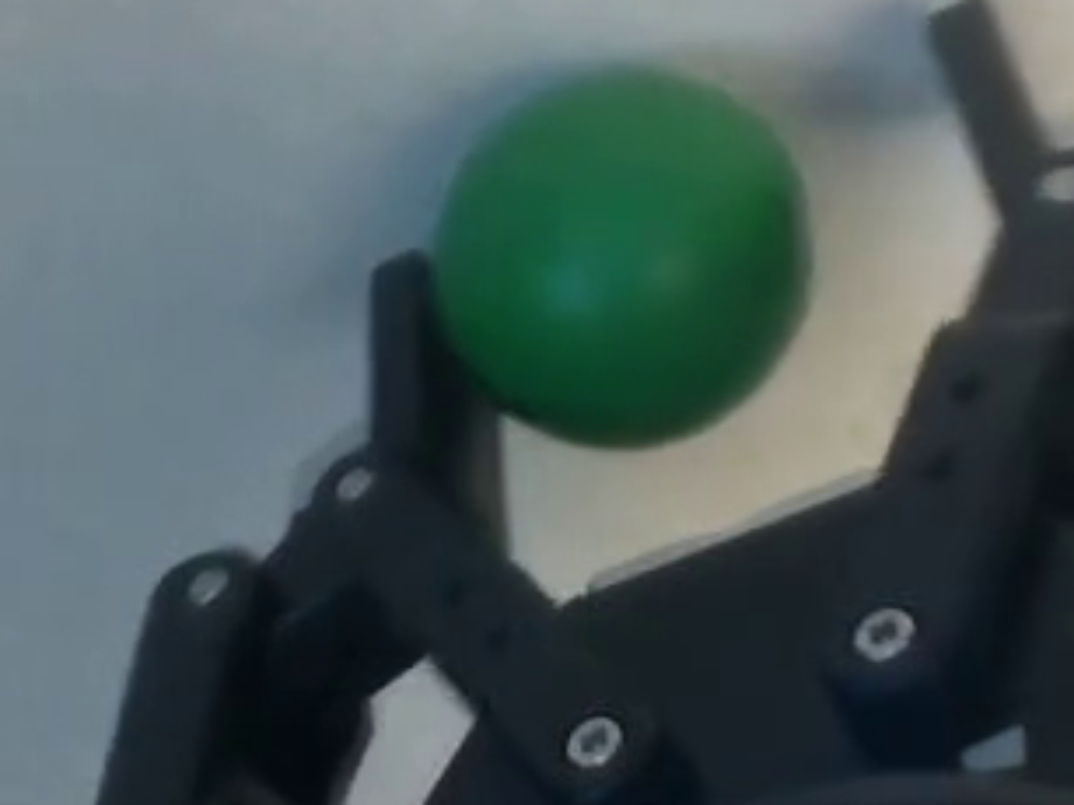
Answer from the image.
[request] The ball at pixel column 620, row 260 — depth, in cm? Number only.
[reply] 22.0
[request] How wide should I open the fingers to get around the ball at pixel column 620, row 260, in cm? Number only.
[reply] 4.1
